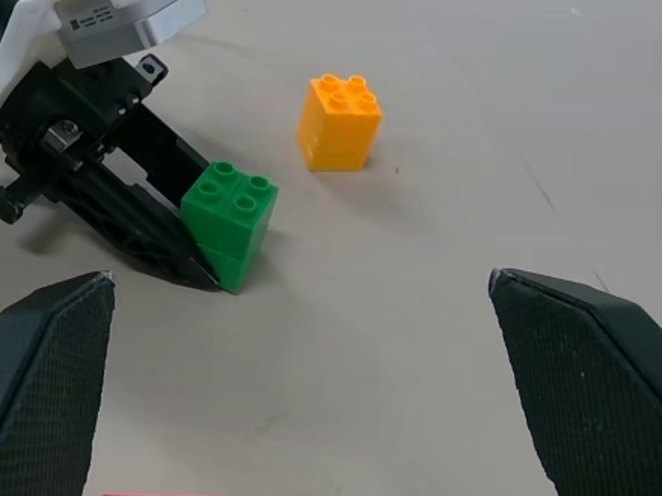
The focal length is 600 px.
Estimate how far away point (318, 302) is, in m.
0.255
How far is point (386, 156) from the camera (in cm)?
33.6
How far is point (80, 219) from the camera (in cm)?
26.2
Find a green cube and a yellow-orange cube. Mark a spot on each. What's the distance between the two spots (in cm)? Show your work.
Green cube: at (226, 210), depth ≈ 23.3 cm
Yellow-orange cube: at (340, 115), depth ≈ 29.4 cm
Gap across the image ≈ 7.2 cm
Depth gap = 29.4 − 23.3 = 6.1 cm
Total distance = √(gap across the image² + depth gap²) = √(7.2² + 6.1²) = 9.4 cm
